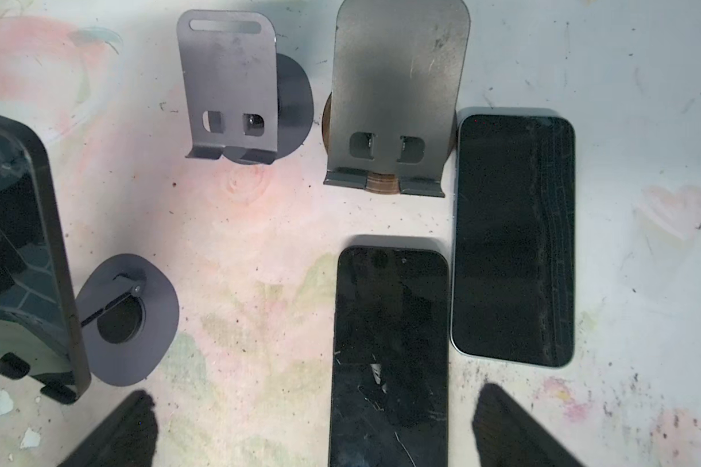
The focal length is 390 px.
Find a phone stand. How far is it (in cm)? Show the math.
Position in the image: (401, 34)
Opposite edges: (332, 82), (457, 96)
Apparent size = √((457 - 332)² + (96 - 82)²) = 126 px
Actual size ≈ 6.8 cm
Distance from the camera = focal length · actual size / apparent size = 390 · 6.8 / 126 = 21.0 cm
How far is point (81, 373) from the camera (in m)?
0.207
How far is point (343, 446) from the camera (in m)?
0.244
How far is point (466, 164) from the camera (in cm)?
26.0
